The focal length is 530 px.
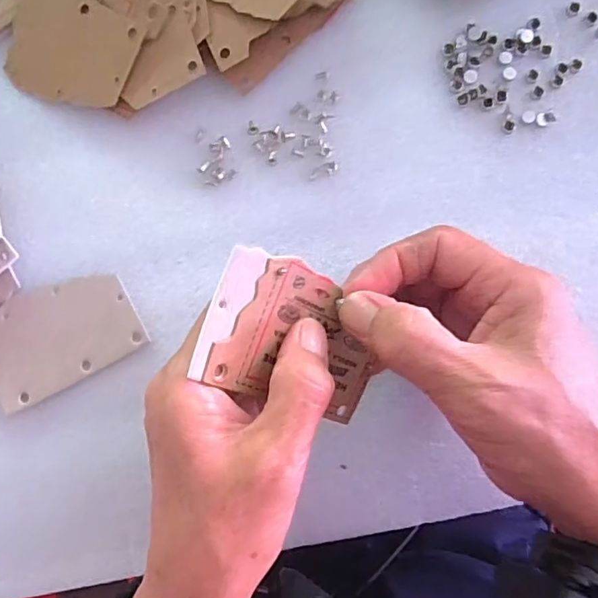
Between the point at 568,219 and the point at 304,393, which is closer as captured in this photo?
the point at 304,393

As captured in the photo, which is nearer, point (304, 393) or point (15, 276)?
point (304, 393)

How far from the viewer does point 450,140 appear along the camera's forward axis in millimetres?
291

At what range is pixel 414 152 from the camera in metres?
0.290

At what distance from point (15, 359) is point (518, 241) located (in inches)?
10.64

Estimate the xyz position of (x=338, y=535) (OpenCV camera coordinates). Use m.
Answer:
(0.020, 0.124, 0.268)

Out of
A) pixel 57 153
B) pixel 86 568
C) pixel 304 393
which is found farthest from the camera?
pixel 57 153

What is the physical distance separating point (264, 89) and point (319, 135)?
0.126 feet

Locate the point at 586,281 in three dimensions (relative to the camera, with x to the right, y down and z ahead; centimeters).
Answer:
(14.6, -0.7, 28.3)

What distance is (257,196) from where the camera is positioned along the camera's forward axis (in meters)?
0.287

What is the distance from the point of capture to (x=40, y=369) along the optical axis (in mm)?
273

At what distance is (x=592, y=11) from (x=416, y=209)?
136mm

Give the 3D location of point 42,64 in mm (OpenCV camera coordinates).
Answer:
(-138, -123, 295)

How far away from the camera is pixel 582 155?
0.958 feet

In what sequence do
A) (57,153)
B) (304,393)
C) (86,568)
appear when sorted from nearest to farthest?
(304,393) → (86,568) → (57,153)

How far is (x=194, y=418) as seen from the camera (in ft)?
0.601

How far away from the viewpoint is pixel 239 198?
0.287 metres

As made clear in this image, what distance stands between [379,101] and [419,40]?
38mm

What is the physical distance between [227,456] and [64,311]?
147 millimetres

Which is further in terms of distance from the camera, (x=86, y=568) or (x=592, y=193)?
(x=592, y=193)

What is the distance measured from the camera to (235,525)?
17.6 cm

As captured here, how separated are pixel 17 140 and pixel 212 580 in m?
0.247

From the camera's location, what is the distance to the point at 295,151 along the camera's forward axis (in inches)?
11.40
